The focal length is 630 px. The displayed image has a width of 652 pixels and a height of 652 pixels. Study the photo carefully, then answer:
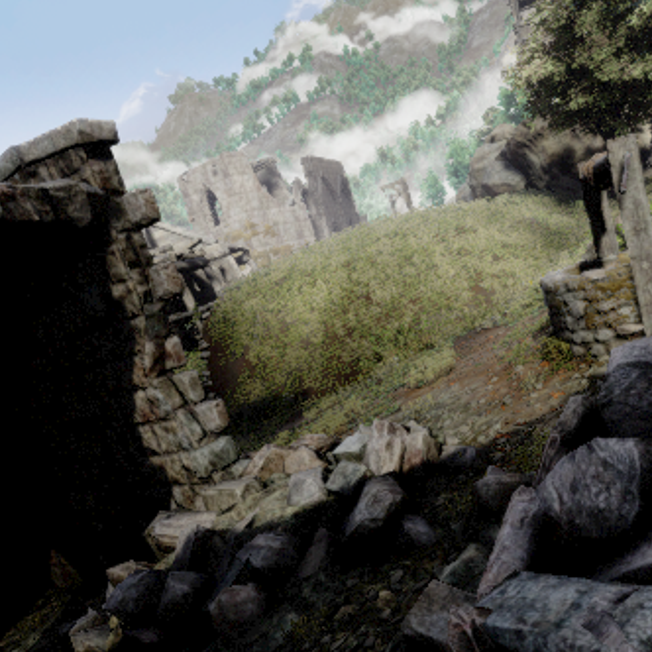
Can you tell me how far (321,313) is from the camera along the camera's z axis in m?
14.9

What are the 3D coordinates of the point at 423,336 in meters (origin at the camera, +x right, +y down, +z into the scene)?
(1.96, 0.23, 12.27)

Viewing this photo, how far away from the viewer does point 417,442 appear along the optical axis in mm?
5995

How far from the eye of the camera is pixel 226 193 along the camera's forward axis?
45.6 m

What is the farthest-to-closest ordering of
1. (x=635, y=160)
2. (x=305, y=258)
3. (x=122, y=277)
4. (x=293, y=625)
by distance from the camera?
(x=305, y=258), (x=122, y=277), (x=635, y=160), (x=293, y=625)

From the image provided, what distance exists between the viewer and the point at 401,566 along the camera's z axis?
4.76 meters

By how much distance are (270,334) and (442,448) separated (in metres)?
9.81

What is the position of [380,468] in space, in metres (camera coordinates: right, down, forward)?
(0.54, 1.38, 5.95)

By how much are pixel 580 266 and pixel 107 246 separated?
18.6 ft

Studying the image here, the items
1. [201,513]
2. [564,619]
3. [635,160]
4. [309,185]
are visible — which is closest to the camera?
[564,619]

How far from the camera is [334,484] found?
5912 mm

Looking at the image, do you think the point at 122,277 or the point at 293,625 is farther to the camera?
the point at 122,277

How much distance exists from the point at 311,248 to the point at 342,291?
11.3ft

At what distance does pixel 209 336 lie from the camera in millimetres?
18399

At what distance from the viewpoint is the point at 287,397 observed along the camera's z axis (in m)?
14.6

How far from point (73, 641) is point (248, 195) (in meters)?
41.0

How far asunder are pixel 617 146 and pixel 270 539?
16.2 ft

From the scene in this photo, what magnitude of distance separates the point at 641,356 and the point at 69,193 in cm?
582

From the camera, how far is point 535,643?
2381 mm

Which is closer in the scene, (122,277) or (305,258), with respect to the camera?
(122,277)

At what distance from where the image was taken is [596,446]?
304cm

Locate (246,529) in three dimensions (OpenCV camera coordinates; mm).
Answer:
(-731, 1953, 6053)
